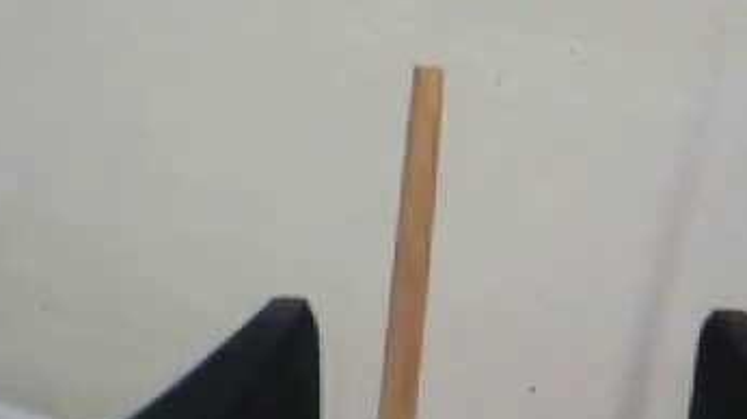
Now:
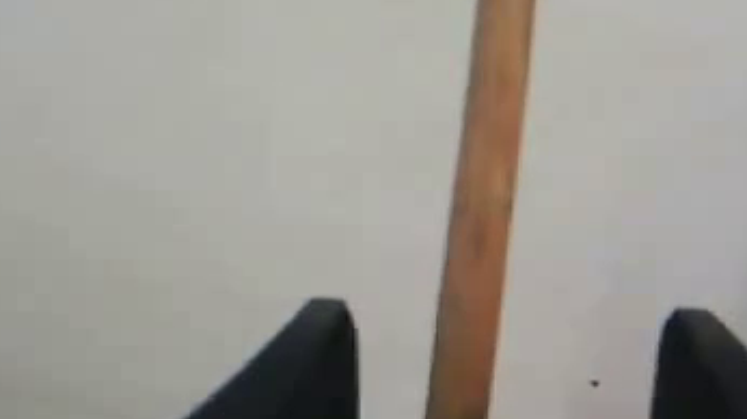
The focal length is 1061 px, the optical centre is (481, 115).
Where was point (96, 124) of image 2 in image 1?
[149, 189]
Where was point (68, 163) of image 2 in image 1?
[129, 220]
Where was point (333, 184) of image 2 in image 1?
[330, 230]
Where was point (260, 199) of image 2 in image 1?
[275, 243]
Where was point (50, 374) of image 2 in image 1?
[122, 380]
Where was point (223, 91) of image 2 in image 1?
[245, 161]
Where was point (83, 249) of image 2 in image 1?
[143, 285]
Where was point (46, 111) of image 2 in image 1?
[111, 180]
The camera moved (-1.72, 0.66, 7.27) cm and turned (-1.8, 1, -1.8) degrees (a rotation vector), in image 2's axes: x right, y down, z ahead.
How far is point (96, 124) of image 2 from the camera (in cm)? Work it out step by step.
Match in image 1: (149, 189)
Lens distortion: small
Corrected for the turn = (149, 189) rotated by (1.8, -1, 1.8) degrees = (127, 145)
Shift in x = 127 - 96 = 31 px
Pixels from centre = 127 - 481 = -354 px
Depth = (focal length * move right - pixels from centre * move ahead) / shift = (1061 * (-1.72) - (-354) * 7.27) / 31 = (-1824.92 - (-2573.58)) / 31 = 748.66 / 31 = 24.2 cm
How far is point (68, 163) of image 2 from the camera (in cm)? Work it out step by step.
Match in image 1: (129, 220)
Lens distortion: small
Corrected for the turn = (129, 220) rotated by (1.8, -1, 1.8) degrees = (107, 176)
Shift in x = 107 - 68 = 39 px
Pixels from centre = 107 - 481 = -374 px
Depth = (focal length * move right - pixels from centre * move ahead) / shift = (1061 * (-1.72) - (-374) * 7.27) / 39 = (-1824.92 - (-2718.98)) / 39 = 894.06 / 39 = 22.9 cm
